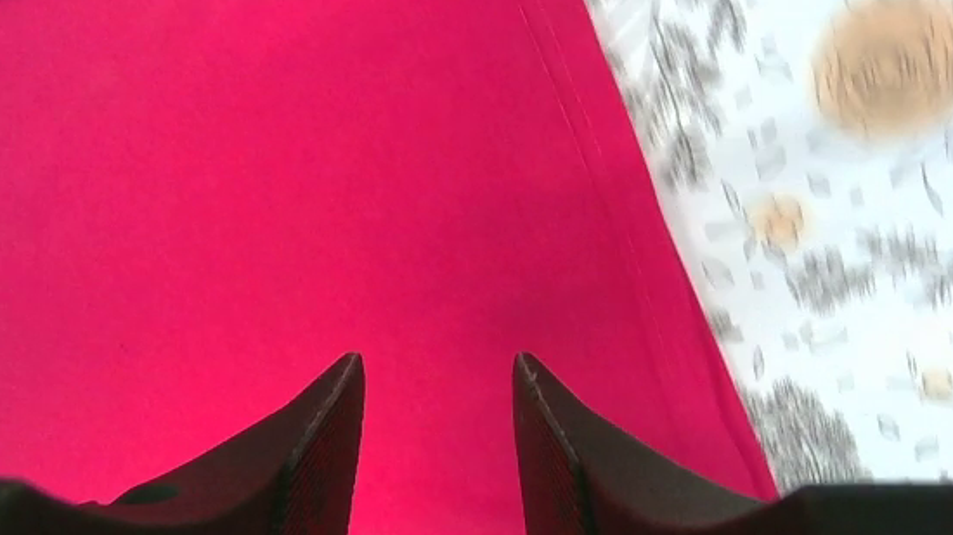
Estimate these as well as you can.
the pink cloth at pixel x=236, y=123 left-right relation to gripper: Left.
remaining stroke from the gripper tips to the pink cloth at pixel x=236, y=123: 118 millimeters.
